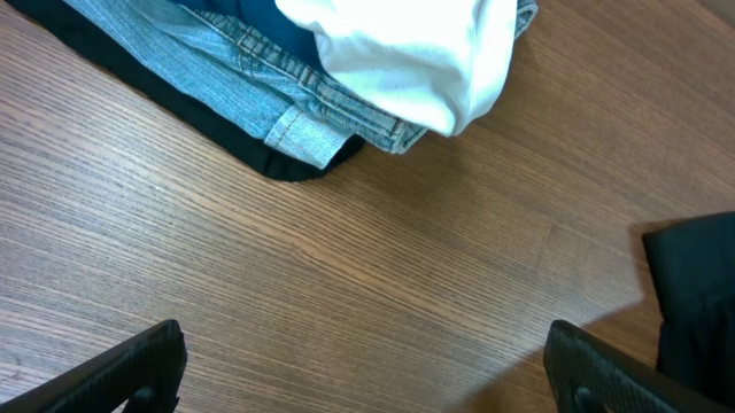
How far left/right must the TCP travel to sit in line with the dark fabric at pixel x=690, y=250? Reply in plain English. The TCP must translate sideways to align with the dark fabric at pixel x=690, y=250, by 26.6 centimetres right.
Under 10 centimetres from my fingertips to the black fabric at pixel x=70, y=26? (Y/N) N
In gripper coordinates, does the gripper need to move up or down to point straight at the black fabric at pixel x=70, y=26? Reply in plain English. In gripper coordinates, pointing straight at the black fabric at pixel x=70, y=26 requires the gripper to move up.
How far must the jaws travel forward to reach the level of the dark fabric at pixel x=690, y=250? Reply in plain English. The axial distance from the jaws to the dark fabric at pixel x=690, y=250 is 18.7 centimetres.
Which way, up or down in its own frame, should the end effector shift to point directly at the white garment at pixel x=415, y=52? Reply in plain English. In the gripper's frame, pointing straight at the white garment at pixel x=415, y=52 requires the gripper to move up.
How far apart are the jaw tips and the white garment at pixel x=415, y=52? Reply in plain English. The straight-line distance between the gripper tips and the white garment is 8.8 centimetres.
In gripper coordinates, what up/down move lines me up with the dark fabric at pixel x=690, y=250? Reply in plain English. The up/down move of the end effector in its own frame that lines it up with the dark fabric at pixel x=690, y=250 is 9.4 centimetres down.
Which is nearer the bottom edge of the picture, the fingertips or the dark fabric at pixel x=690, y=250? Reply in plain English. The fingertips are closer to the bottom edge than the dark fabric at pixel x=690, y=250.
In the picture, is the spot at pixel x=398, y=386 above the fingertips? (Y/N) N.
